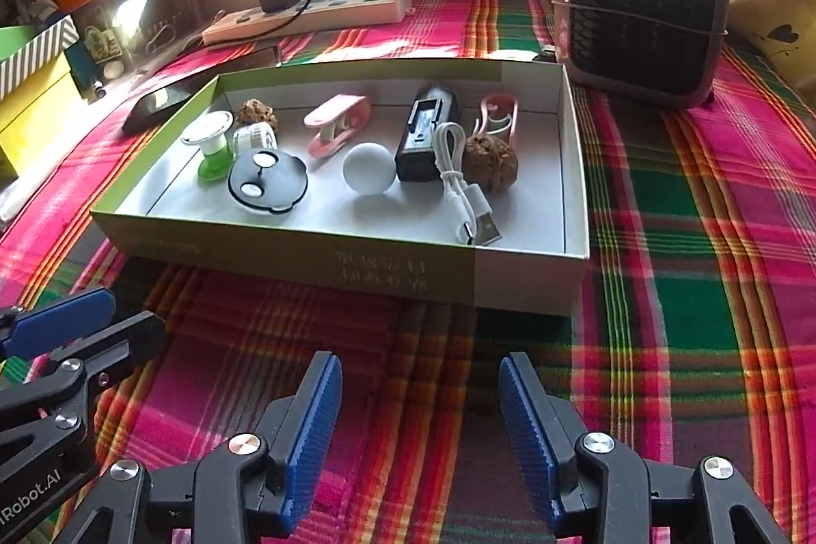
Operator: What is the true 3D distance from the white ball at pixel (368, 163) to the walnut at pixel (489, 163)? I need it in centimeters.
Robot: approximately 5.6 centimeters
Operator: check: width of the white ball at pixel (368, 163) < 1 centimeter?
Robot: no
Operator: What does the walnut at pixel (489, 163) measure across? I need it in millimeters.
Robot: approximately 27 millimeters
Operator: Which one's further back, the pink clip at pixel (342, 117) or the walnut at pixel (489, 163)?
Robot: the pink clip
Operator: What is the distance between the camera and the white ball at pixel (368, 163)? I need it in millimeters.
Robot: approximately 194 millimeters
